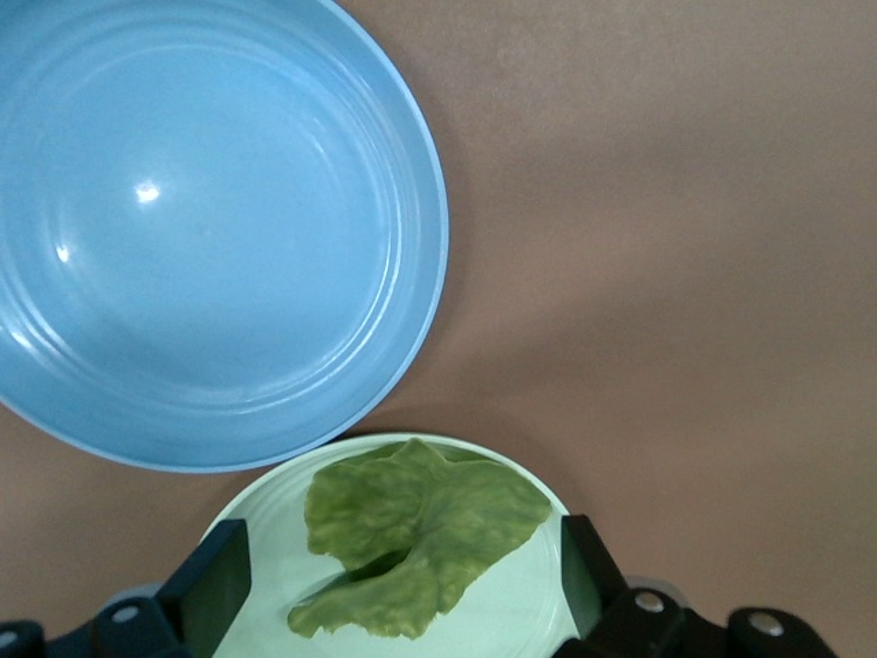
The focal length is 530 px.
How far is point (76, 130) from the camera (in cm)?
20.5
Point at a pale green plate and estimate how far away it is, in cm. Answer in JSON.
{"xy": [513, 613], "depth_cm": 27.9}
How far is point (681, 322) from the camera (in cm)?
26.1
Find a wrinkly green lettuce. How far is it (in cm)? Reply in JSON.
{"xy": [415, 520], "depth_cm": 25.9}
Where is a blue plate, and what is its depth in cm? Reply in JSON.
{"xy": [224, 206], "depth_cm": 21.9}
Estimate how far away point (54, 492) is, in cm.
24.7
